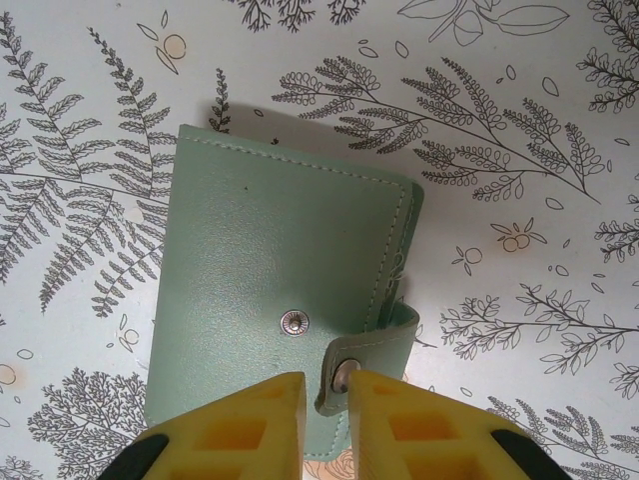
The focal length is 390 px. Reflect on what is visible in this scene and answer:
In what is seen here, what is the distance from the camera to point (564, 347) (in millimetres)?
139

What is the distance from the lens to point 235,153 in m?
0.112

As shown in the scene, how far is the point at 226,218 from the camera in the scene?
4.59 inches

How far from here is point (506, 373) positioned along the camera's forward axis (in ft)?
0.466

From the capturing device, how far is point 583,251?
131 millimetres

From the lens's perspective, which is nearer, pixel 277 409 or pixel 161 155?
pixel 277 409

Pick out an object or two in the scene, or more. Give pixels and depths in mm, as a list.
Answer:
- floral table (539, 260): 132 mm
- loose strap (371, 345): 107 mm

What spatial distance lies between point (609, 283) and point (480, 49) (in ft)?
0.295

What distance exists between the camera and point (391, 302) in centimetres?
12.8

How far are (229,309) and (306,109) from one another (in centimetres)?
6.9

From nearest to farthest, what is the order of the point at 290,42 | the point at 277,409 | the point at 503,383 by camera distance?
the point at 277,409, the point at 290,42, the point at 503,383

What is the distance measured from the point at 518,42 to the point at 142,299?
15.4 cm

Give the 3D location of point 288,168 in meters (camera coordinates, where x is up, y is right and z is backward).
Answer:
(0.021, -0.010, -0.113)

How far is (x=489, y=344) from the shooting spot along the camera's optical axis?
0.459 ft

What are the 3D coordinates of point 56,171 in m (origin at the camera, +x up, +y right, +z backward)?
(0.024, -0.093, -0.135)

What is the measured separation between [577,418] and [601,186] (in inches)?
3.39

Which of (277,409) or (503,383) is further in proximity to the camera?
(503,383)

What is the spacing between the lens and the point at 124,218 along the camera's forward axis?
0.138 meters
